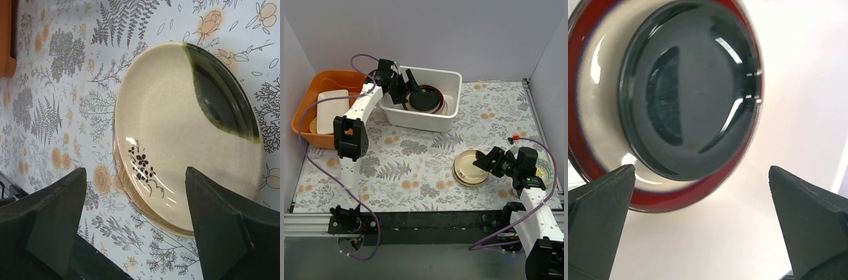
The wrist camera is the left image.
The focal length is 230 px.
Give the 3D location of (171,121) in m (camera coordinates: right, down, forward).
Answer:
(0.027, -0.016, 0.198)

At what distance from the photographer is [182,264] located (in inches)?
8.79

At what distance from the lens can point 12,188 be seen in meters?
0.628

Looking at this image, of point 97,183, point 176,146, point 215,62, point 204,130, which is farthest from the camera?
point 97,183

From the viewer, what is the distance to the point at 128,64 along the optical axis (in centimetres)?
26.8

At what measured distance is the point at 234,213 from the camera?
0.076 metres

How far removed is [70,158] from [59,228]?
29.5 centimetres

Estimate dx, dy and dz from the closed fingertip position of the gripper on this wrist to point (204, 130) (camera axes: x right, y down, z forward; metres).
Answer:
(0.051, -0.028, 0.023)

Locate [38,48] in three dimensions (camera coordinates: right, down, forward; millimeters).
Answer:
(-207, -187, 462)

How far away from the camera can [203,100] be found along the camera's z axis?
0.166 metres

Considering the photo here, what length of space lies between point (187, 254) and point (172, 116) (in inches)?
5.27

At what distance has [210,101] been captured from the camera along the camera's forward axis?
16.1 cm

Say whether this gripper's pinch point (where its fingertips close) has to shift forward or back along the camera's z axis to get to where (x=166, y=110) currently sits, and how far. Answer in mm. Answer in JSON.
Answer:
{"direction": "forward", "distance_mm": 51}

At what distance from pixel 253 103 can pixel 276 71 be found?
1.02 inches

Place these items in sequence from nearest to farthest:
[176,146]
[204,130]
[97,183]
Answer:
[204,130] → [176,146] → [97,183]

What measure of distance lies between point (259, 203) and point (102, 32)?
268 mm

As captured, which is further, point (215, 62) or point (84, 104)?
point (84, 104)

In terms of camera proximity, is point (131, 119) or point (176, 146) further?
point (131, 119)

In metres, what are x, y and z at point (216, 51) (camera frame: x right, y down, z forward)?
(0.063, -0.073, 0.189)

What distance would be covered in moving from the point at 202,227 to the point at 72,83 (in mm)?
318

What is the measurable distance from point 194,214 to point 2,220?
9.5 cm

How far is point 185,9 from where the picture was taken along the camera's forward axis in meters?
0.209

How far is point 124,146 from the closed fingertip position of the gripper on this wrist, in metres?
0.098

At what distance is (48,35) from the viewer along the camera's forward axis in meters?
0.423

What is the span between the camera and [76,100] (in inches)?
14.06

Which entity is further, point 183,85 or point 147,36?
point 147,36

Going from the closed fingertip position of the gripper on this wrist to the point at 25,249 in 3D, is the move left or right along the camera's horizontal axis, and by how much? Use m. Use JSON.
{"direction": "left", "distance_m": 0.032}
